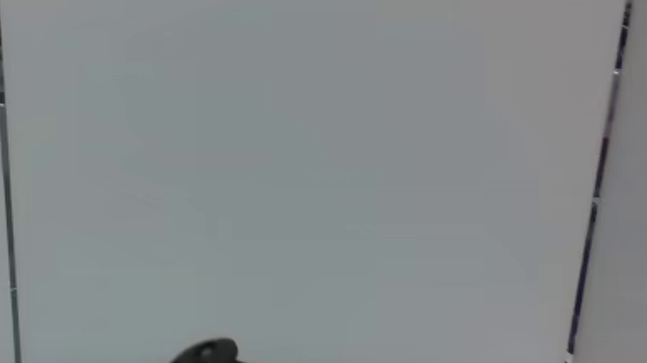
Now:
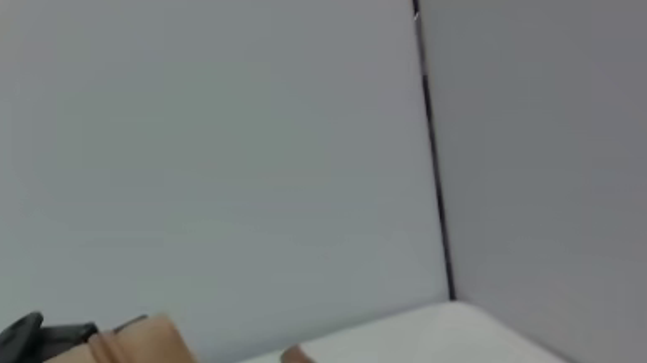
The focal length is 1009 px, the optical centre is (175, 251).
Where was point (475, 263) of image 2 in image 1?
[607, 351]
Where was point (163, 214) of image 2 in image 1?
[289, 217]
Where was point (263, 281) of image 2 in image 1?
[373, 312]
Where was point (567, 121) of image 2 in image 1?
out of view
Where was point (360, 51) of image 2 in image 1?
[547, 95]
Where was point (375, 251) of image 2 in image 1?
[500, 310]
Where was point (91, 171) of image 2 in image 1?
[227, 154]
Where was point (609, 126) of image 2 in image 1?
out of view
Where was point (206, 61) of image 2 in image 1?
[381, 67]
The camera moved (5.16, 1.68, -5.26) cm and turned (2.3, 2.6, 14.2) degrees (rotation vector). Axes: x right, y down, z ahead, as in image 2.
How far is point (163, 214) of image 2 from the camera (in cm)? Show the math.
Match in image 1: (289, 217)
Lens distortion: small
With the camera's turn undone = (289, 217) rotated by (-2.3, -2.6, -14.2) degrees = (236, 236)
Disparity in x = 236 - 163 = 73 px
Pixels from centre = 236 - 175 = 61 px
Depth = (focal length × move right - pixels from centre × move ahead) / disparity = (1009 × 5.16 - 61 × (-5.26)) / 73 = (5206.44 - (-320.86)) / 73 = 5527.3 / 73 = 75.7 cm
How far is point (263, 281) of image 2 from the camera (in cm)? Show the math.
Match in image 1: (373, 312)
Lens distortion: small
With the camera's turn undone = (373, 312) rotated by (-2.3, -2.6, -14.2) degrees = (340, 307)
Disparity in x = 340 - 263 = 77 px
Pixels from centre = 340 - 175 = 165 px
Depth = (focal length × move right - pixels from centre × move ahead) / disparity = (1009 × 5.16 - 165 × (-5.26)) / 77 = (5206.44 - (-867.9)) / 77 = 6074.34 / 77 = 78.9 cm
